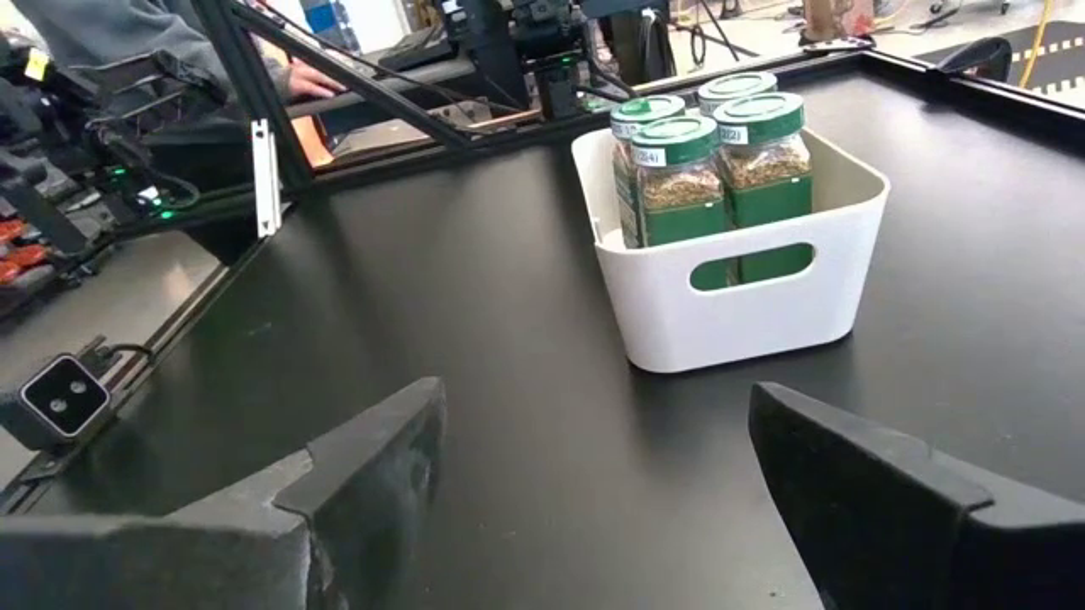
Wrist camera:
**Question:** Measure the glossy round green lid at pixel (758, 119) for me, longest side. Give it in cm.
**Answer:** 4.1 centimeters

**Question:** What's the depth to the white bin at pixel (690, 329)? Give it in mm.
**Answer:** 282 millimeters

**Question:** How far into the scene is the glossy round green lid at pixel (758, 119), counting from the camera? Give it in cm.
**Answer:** 27.1 centimeters

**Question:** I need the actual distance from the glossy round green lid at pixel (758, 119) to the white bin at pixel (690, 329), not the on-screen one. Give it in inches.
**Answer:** 4.3 inches

